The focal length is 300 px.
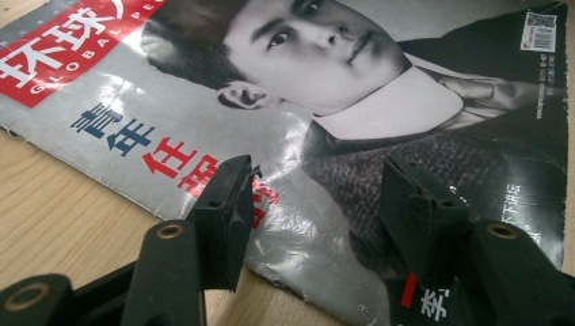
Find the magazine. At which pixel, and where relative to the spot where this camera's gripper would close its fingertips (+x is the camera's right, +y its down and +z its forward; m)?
(379, 136), offset (0.031, -0.019, 0.017)

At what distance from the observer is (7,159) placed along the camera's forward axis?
4.92 inches

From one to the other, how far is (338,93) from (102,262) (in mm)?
121

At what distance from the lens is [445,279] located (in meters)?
0.07

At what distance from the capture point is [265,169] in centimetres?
12.0

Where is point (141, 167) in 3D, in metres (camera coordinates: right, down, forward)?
(-0.059, 0.002, 0.118)

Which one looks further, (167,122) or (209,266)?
(167,122)

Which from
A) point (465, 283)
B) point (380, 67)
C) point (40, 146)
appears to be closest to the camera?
point (465, 283)

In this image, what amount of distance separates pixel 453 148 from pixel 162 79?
5.54 inches

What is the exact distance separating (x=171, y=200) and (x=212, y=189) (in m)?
0.04

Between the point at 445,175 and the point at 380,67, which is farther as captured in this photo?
the point at 380,67

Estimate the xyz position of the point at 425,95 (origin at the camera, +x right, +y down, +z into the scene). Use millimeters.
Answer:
(68, -33, 144)

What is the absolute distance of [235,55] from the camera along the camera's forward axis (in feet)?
0.51

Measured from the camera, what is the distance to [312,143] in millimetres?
127

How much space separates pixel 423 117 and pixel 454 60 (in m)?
0.05

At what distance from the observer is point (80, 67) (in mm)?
149

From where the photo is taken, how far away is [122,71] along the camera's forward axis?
0.488 feet

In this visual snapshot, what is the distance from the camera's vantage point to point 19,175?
12.1 cm
